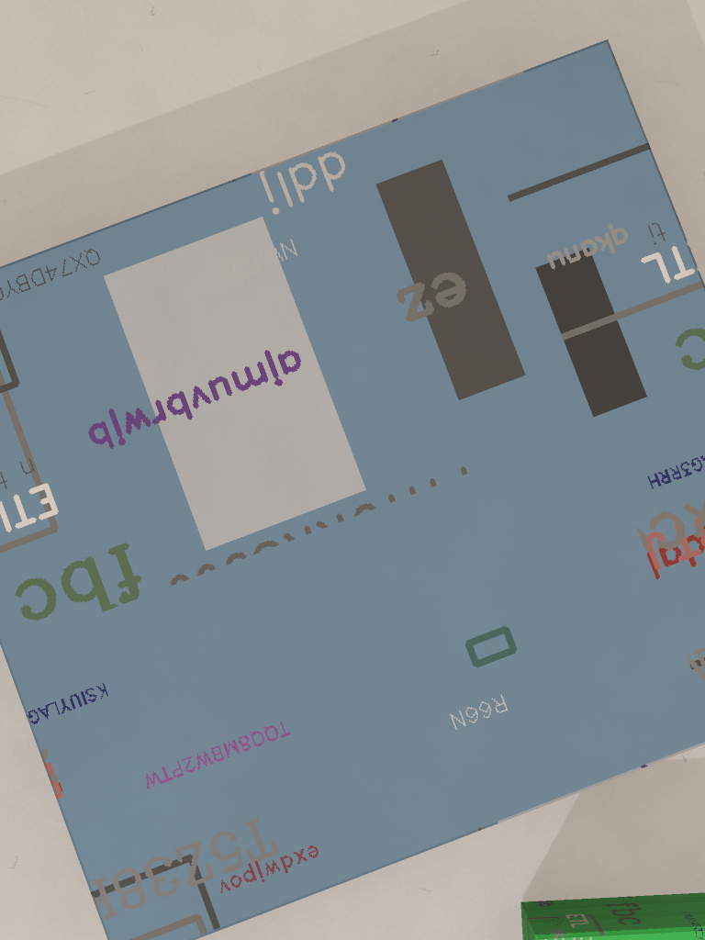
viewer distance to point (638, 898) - 32 centimeters
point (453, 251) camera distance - 31 centimeters
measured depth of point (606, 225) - 31 centimeters
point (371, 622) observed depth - 30 centimeters
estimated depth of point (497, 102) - 31 centimeters
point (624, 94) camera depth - 31 centimeters
